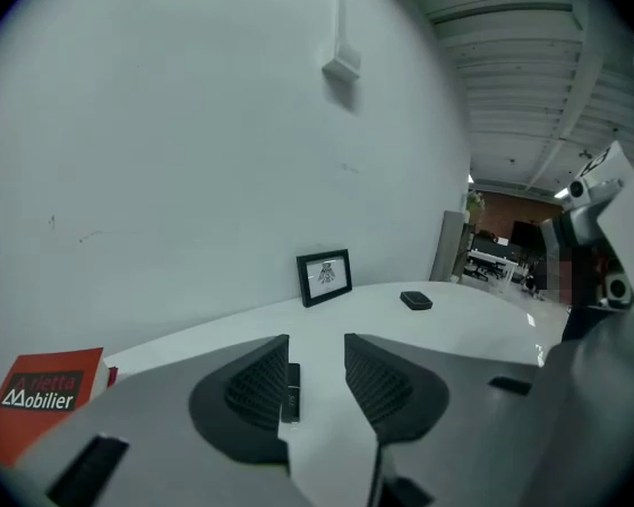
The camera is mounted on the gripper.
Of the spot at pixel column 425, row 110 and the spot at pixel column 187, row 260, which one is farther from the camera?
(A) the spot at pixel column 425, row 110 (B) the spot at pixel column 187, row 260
A
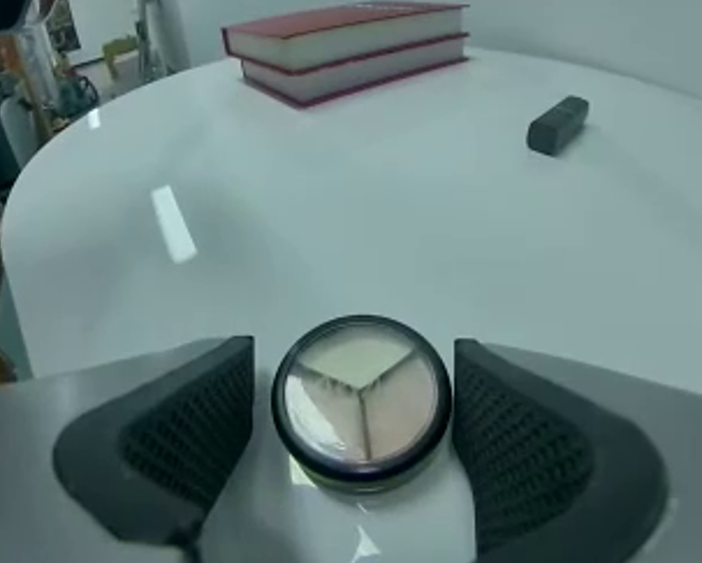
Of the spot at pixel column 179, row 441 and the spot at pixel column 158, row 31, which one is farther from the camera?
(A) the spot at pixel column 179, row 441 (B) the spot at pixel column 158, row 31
B
